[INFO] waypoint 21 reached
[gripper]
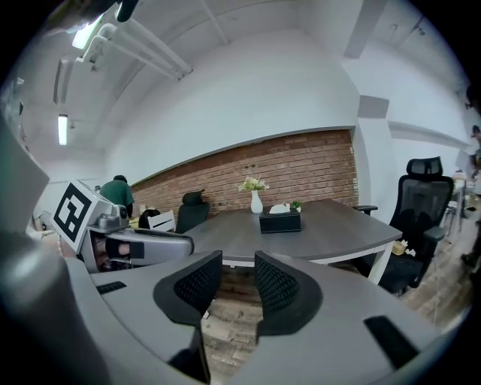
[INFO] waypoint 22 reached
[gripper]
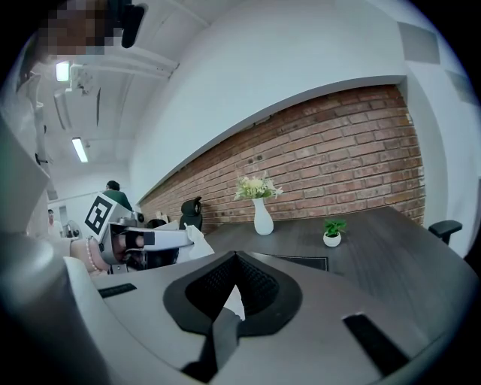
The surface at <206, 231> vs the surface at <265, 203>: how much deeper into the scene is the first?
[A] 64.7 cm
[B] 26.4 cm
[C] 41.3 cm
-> [C] 41.3 cm
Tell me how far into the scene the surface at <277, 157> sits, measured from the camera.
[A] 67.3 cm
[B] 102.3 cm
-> [A] 67.3 cm
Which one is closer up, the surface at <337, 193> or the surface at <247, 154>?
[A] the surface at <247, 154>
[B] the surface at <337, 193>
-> [B] the surface at <337, 193>
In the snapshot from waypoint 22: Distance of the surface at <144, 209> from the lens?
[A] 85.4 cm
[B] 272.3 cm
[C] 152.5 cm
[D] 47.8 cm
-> [B] 272.3 cm
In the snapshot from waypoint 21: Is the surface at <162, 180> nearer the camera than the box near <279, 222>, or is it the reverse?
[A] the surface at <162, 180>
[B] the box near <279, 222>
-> [B] the box near <279, 222>
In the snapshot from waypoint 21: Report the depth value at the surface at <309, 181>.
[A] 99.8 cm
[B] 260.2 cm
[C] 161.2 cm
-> [A] 99.8 cm
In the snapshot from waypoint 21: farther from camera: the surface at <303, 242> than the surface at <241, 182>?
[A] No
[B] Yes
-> [A] No
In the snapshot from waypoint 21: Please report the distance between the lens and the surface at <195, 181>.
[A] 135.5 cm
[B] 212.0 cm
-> [A] 135.5 cm
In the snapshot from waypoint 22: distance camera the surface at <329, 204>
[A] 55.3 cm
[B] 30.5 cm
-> [A] 55.3 cm
